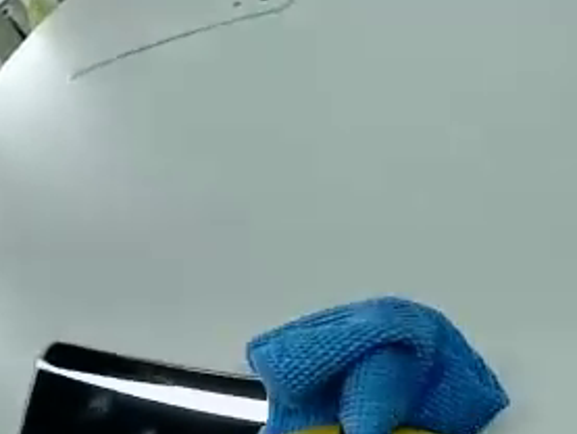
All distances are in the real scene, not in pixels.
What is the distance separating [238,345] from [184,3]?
17.45 inches

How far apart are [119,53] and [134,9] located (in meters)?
0.143

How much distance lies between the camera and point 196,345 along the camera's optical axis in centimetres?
20.0

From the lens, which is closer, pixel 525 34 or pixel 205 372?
pixel 205 372

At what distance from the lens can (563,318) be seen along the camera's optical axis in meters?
0.147

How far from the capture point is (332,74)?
0.286 metres

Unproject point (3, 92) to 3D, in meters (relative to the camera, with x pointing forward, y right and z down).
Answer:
(0.621, -0.501, -0.215)

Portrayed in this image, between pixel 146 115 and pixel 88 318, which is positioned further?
pixel 146 115

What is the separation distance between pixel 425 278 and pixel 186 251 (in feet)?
0.426

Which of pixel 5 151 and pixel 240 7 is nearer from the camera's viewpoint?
pixel 240 7

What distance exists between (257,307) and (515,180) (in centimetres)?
13.8

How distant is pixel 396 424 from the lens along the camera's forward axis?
0.319 ft

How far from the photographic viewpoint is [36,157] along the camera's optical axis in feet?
1.289

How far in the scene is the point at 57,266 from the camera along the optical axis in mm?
279

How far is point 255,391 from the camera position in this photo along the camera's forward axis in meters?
0.173

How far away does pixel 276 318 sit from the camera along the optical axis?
0.638 ft

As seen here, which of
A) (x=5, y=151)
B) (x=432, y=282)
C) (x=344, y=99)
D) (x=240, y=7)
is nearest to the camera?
(x=432, y=282)

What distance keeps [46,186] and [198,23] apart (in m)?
0.222

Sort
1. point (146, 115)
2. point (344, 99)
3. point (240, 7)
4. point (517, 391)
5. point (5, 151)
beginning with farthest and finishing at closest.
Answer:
point (5, 151), point (240, 7), point (146, 115), point (344, 99), point (517, 391)

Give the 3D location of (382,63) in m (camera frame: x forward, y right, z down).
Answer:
(0.275, 0.061, -0.103)

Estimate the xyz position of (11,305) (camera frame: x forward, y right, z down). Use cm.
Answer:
(27.7, -21.1, 6.3)

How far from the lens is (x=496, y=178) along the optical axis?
194 millimetres

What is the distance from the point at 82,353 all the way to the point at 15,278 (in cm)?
12.6
